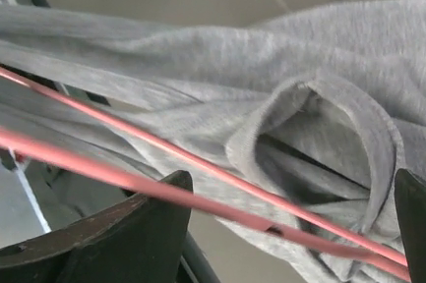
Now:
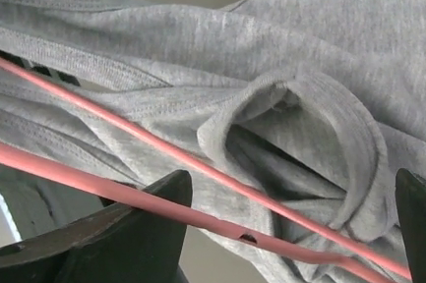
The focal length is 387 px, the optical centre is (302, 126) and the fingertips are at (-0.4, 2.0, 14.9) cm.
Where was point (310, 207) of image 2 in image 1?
[336, 210]
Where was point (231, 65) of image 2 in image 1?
[255, 77]
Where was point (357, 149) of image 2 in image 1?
[375, 141]
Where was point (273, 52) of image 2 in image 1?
[292, 62]
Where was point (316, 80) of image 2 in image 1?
[333, 81]
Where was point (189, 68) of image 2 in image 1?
[216, 84]
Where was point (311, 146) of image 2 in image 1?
[332, 149]
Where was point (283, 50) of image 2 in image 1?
[301, 59]
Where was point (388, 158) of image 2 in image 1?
[404, 149]
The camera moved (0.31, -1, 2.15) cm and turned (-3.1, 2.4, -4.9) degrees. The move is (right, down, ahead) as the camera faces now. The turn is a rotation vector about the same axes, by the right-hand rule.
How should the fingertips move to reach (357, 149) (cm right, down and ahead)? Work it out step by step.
Match in image 1: (375, 141)
Lens distortion: small
With the camera's turn undone = (375, 141) rotated by (3.1, -2.4, 4.9) degrees = (358, 125)
Parallax in y = 125 − 149 = -24 px
Pixels from centre = 125 − 126 = -1 px
Depth = (focal length × move down − pixels from centre × move ahead) / parallax = (387 × (-1) − (-1) × 2.15) / (-24) = (-387 − (-2.15)) / (-24) = -384.85 / (-24) = 16.0 cm
Right of the camera = (x − centre x) × depth / focal length = (357 − 302) × 16.0 / 387 = 2.3 cm
Down from the camera = (y − centre y) × depth / focal length = (149 − 126) × 16.0 / 387 = 1.0 cm
From the fingertips = (right, down, depth) − fingertips = (2.3, 1.0, 16.0) − (-0.4, 2.0, 14.9) = (2.7, -1.0, 1.1) cm
Between the fingers? maybe
